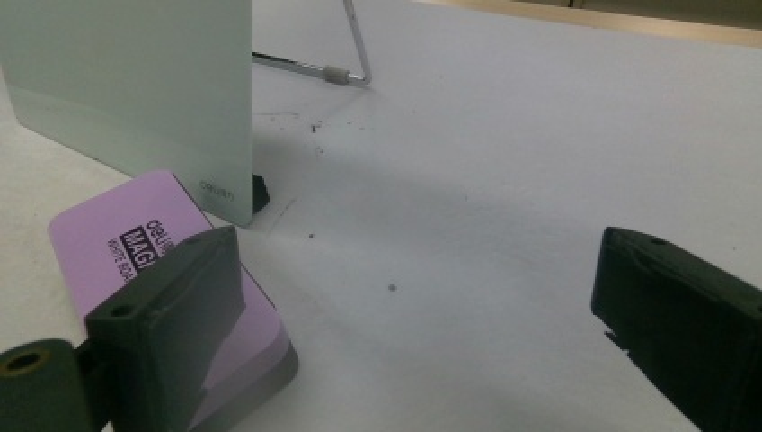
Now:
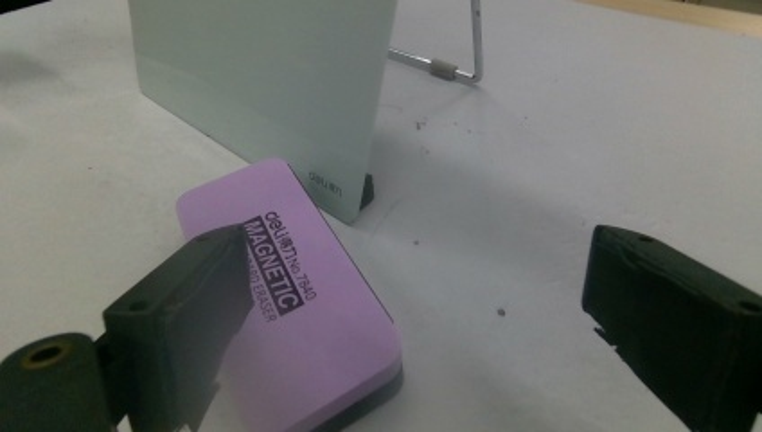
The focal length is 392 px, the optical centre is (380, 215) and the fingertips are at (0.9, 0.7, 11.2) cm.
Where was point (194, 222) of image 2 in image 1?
[69, 243]
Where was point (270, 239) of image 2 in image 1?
[151, 246]
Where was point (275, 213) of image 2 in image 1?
[157, 221]
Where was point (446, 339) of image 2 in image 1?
[340, 320]
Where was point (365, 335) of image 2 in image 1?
[246, 323]
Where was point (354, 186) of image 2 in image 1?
[244, 189]
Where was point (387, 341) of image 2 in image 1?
[267, 324]
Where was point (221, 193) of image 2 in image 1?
[100, 209]
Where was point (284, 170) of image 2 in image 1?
[169, 180]
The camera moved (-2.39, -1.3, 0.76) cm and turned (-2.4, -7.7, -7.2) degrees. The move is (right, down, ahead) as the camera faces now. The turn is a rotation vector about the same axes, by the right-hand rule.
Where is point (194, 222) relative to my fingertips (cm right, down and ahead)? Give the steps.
In image 1: (69, 243)
Lens distortion: small
Corrected for the turn = (69, 243) rotated by (2.4, 7.7, 7.2) degrees = (147, 192)
Parallax in x = 147 − 194 = -47 px
Pixels from centre = 147 − 380 = -233 px
Depth = (focal length × move right − pixels from centre × move ahead) ÷ parallax = (392 × (-2.39) − (-233) × 0.76) ÷ (-47) = (-936.88 − (-177.08)) ÷ (-47) = -759.8 ÷ (-47) = 16.2 cm
Right of the camera = (x − centre x) × depth ÷ focal length = (194 − 380) × 16.2 ÷ 392 = -7.7 cm
Down from the camera = (y − centre y) × depth ÷ focal length = (222 − 215) × 16.2 ÷ 392 = 0.3 cm
Offset = (right, down, depth) − fingertips = (-7.7, 0.3, 16.2) − (0.9, 0.7, 11.2) = (-8.6, -0.4, 5.0) cm
Would the fingertips close on that exact spot? no
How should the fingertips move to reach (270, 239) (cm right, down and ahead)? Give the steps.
In image 1: (151, 246)
Lens distortion: small
Corrected for the turn = (151, 246) rotated by (2.4, 7.7, 7.2) degrees = (216, 204)
Parallax in x = 216 − 270 = -54 px
Pixels from centre = 216 − 380 = -164 px
Depth = (focal length × move right − pixels from centre × move ahead) ÷ parallax = (392 × (-2.39) − (-164) × 0.76) ÷ (-54) = (-936.88 − (-124.64)) ÷ (-54) = -812.24 ÷ (-54) = 15.0 cm
Right of the camera = (x − centre x) × depth ÷ focal length = (270 − 380) × 15.0 ÷ 392 = -4.2 cm
Down from the camera = (y − centre y) × depth ÷ focal length = (239 − 215) × 15.0 ÷ 392 = 0.9 cm
Offset = (right, down, depth) − fingertips = (-4.2, 0.9, 15.0) − (0.9, 0.7, 11.2) = (-5.1, 0.2, 3.8) cm
Would the fingertips close on that exact spot? no
